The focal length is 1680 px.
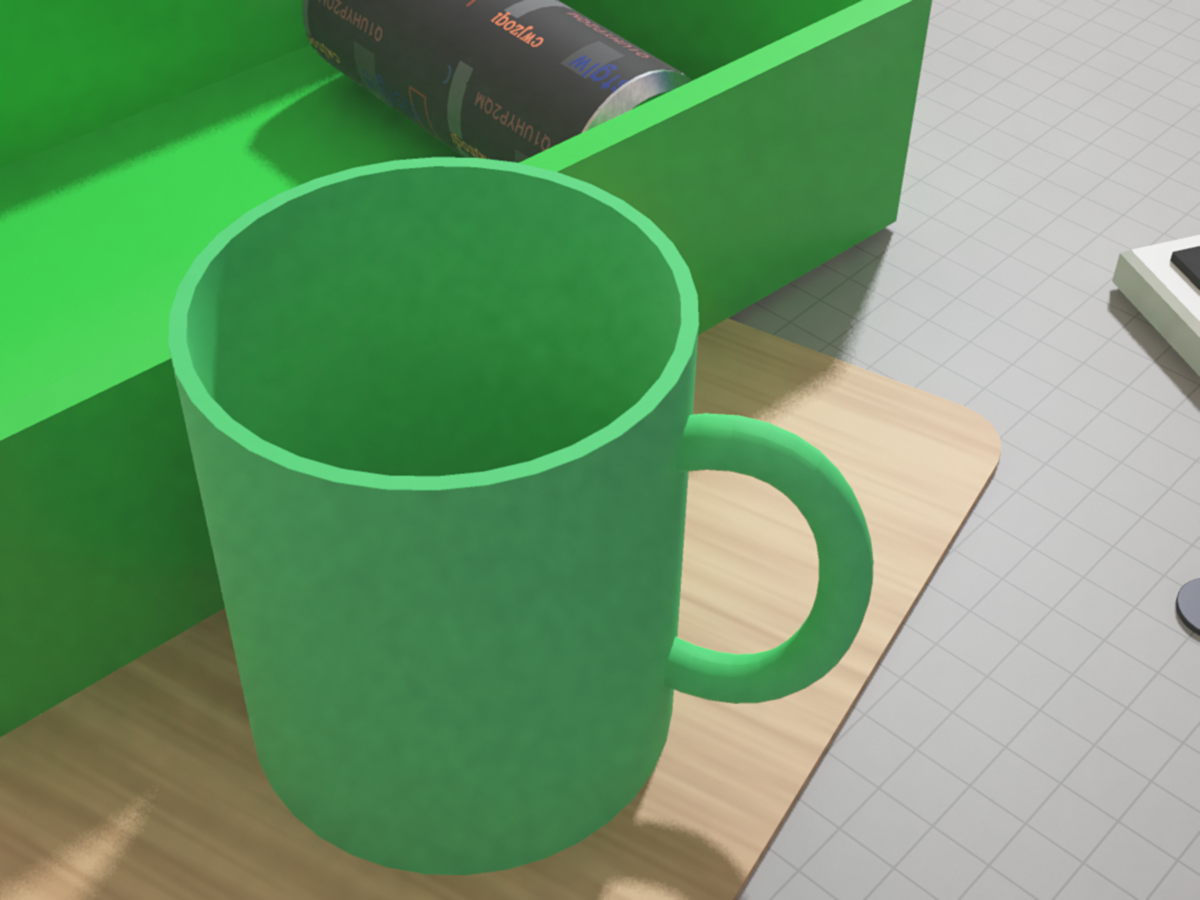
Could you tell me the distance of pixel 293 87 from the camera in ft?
1.773

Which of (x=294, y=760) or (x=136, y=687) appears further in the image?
(x=136, y=687)

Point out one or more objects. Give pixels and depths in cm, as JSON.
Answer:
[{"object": "mug", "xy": [479, 593], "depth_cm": 27.7}]

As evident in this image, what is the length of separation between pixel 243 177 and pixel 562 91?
0.111 metres

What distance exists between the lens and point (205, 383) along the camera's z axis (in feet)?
0.997

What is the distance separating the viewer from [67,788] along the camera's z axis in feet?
1.139

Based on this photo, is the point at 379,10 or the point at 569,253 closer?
the point at 569,253

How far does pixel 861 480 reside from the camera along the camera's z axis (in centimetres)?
41.6

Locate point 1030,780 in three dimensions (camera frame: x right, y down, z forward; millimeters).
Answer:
(91, 70, 355)

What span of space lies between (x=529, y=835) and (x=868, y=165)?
22.7 centimetres

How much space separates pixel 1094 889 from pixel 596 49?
0.827 feet

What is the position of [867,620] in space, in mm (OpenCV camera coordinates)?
(61, 39, 383)

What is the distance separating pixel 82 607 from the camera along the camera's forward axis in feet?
1.156

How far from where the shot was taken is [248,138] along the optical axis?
0.519m

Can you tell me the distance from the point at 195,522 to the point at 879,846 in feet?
0.524

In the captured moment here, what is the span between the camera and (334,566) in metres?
0.275

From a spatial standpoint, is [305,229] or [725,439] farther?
[305,229]

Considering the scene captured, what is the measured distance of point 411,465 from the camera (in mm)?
376
